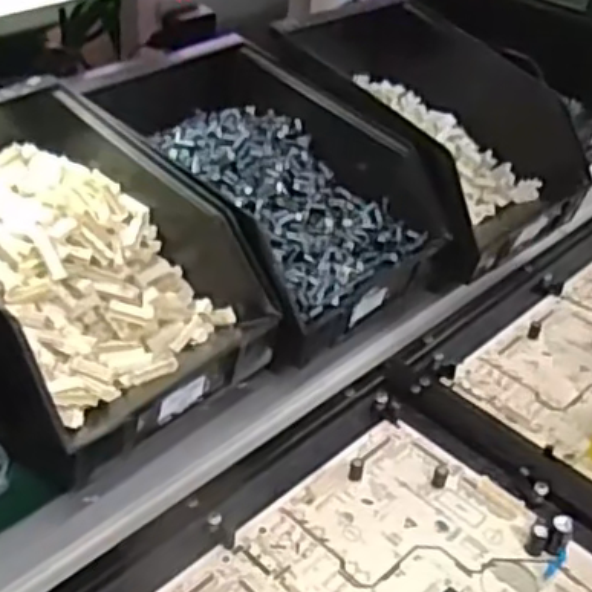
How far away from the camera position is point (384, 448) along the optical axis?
0.54 metres

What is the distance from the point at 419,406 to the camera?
1.843 ft

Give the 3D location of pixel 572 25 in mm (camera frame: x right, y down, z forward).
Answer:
(250, -244, 777)

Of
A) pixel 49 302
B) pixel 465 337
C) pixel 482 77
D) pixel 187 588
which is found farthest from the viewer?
pixel 482 77

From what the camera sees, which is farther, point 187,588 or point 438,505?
point 438,505

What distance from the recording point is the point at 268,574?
46.1cm

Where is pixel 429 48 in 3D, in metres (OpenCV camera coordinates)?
(0.112, -0.208, 0.724)

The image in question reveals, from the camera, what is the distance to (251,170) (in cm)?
60.7

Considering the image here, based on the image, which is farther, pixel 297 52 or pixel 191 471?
pixel 297 52

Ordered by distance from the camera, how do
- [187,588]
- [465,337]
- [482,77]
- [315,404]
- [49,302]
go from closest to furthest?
[187,588] → [49,302] → [315,404] → [465,337] → [482,77]

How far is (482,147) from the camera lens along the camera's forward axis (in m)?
0.71

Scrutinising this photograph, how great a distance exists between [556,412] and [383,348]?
0.396 ft

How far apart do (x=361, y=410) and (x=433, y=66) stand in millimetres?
324

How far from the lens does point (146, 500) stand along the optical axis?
1.593ft

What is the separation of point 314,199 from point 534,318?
7.37 inches

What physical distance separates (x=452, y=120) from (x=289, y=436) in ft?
1.08

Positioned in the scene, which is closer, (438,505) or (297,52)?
(438,505)

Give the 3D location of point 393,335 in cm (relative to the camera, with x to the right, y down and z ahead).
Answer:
(6.9, 2.8, 61.3)

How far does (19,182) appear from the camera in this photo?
0.54m

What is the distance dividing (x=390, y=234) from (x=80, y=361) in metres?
0.24

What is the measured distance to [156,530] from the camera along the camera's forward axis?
1.562 ft

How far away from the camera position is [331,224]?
23.69 inches

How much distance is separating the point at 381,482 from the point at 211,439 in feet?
0.34
